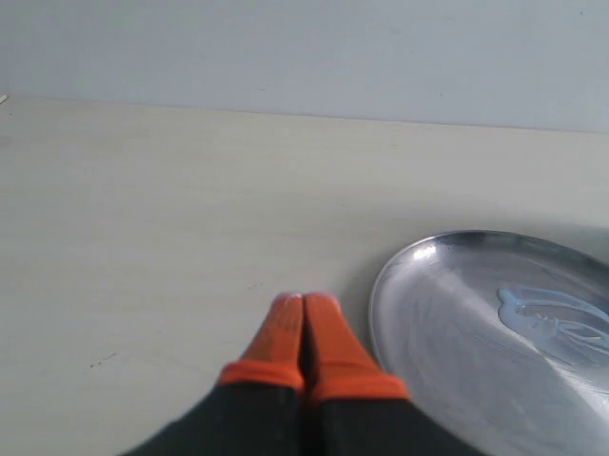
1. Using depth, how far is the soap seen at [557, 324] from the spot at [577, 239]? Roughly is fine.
around 14 centimeters
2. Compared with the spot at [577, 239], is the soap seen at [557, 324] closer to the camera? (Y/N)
Y
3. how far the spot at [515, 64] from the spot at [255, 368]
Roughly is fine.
around 65 centimeters
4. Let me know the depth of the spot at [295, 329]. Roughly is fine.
around 10 centimeters
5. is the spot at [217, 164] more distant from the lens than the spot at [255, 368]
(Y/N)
Y
